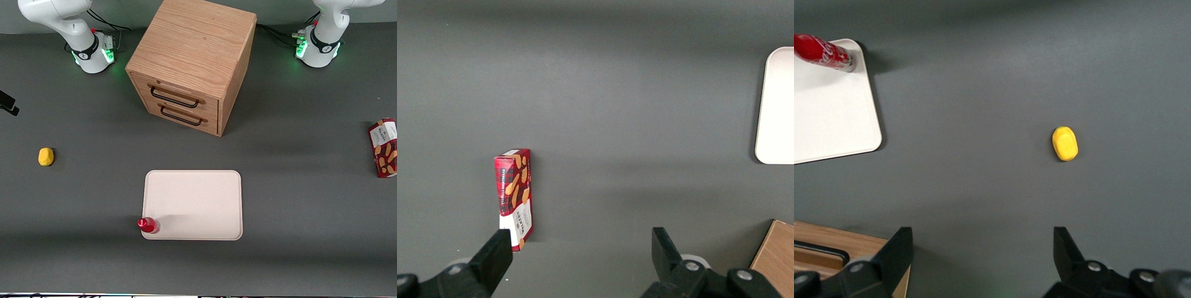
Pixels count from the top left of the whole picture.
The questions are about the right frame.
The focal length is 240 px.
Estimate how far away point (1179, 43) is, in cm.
54.2
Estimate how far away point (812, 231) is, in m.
0.595
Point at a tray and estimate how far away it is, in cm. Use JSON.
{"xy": [831, 118], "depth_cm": 58.8}
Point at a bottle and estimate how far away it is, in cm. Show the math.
Position in the image: (822, 51)
Edge pixels: (820, 65), (826, 42)
Size in pixels = √((826 − 820)² + (65 − 42)²) = 24 px
Actual size ≈ 4.8 cm
Depth = focal length × actual size / size in pixels = 240 × 4.8 / 24 = 48.0 cm
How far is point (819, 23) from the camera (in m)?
0.556
